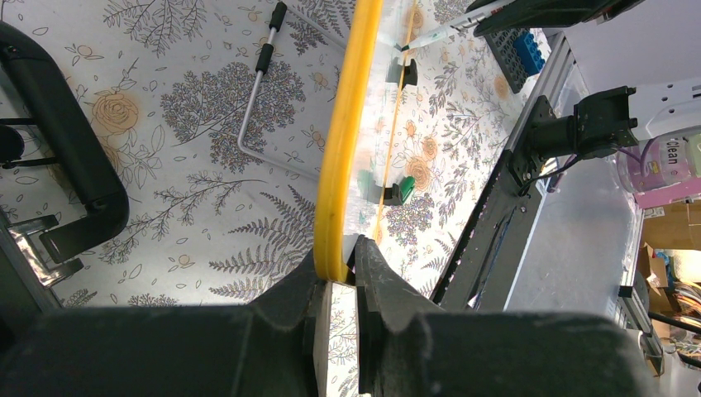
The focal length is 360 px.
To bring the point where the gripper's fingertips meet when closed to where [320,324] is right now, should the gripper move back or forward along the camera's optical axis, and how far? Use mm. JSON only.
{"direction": "back", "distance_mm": 71}

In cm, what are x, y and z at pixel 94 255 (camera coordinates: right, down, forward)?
(-17.0, 3.5, 23.3)

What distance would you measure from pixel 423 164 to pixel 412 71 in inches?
4.35

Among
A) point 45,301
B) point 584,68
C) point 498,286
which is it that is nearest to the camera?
point 45,301

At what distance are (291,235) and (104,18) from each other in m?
0.21

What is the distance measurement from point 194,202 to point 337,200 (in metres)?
0.22

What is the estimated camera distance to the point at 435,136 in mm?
458

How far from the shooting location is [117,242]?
24.1 centimetres

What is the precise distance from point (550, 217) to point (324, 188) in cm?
65.5

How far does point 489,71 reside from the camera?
55.7 cm

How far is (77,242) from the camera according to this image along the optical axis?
7.92 inches

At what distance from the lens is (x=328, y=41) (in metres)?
0.37

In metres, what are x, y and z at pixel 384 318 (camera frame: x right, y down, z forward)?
(0.006, 0.022, 0.066)

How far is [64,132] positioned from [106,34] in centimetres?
8.4

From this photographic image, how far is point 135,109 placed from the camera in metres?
0.26

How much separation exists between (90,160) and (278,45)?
19.0cm

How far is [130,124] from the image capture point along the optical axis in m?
0.25

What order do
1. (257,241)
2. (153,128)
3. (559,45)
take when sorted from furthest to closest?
(559,45)
(257,241)
(153,128)

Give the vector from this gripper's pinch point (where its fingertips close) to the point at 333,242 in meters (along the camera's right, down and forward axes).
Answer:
(-0.002, -0.009, -0.060)

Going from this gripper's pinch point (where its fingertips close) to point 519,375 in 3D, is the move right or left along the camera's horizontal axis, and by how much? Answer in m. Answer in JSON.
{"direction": "right", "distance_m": 0.017}

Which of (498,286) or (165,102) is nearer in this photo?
(165,102)

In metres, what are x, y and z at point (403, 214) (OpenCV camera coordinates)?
(0.060, 0.014, 0.411)

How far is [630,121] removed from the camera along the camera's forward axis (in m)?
0.47

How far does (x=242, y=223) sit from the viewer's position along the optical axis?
11.62 inches

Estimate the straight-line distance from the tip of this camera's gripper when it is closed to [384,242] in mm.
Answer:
244

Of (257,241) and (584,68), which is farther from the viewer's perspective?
(584,68)
